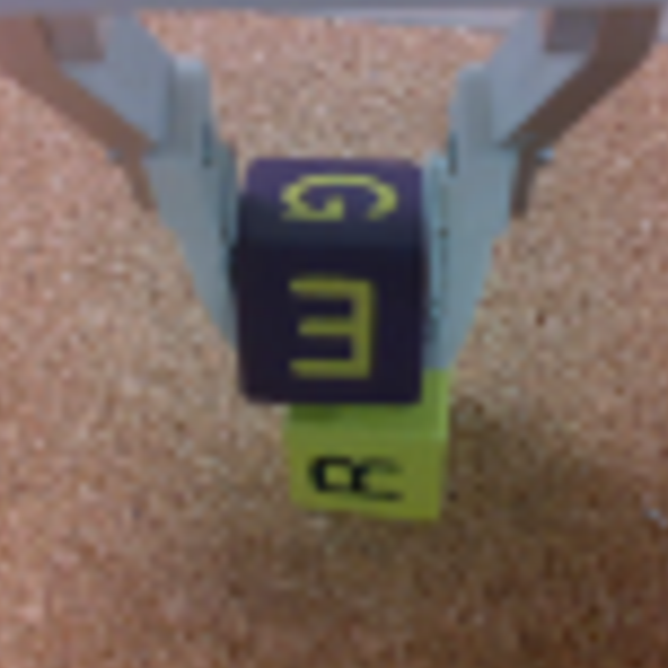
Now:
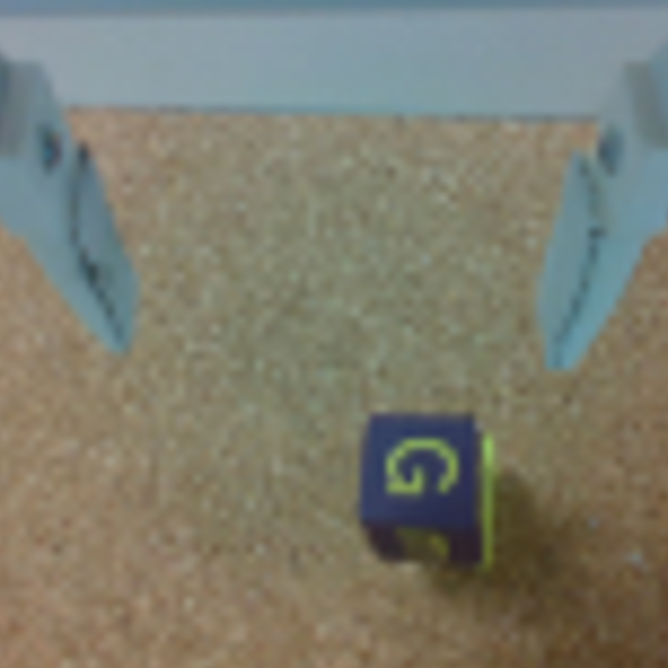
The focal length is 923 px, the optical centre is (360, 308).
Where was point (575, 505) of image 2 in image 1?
[562, 442]
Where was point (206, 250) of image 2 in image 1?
[65, 138]
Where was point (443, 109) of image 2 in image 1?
[384, 17]
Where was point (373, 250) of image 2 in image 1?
[289, 147]
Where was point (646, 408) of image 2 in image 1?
[652, 328]
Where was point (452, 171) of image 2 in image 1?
[395, 74]
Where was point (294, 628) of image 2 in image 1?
[127, 604]
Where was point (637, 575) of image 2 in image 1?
[656, 535]
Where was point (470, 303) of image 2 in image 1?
hidden
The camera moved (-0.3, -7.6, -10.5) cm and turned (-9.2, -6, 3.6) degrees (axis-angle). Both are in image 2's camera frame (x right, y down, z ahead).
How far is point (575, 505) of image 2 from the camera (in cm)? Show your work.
Same point in image 1: (562, 442)
Lens distortion: small
With the camera's turn undone = (562, 442) rotated by (9.2, 6, -3.6) degrees = (667, 278)
Parallax in y = 278 - 505 = -227 px
Pixels from centre = 278 - 308 = -30 px
Depth = (focal length * move down - pixels from centre * move ahead) / parallax = (923 * (-7.6) - (-30) * (-10.5)) / (-227) = (-7014.8 - 315) / (-227) = -7329.8 / (-227) = 32.3 cm
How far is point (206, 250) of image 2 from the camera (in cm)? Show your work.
Same point in image 1: (65, 138)
Lens distortion: small
With the camera's turn undone = (65, 138) rotated by (9.2, 6, -3.6) degrees = (144, 2)
Parallax in y = 2 - 250 = -248 px
Pixels from centre = 2 - 308 = -306 px
Depth = (focal length * move down - pixels from centre * move ahead) / parallax = (923 * (-7.6) - (-306) * (-10.5)) / (-248) = (-7014.8 - 3213) / (-248) = -10227.8 / (-248) = 41.2 cm
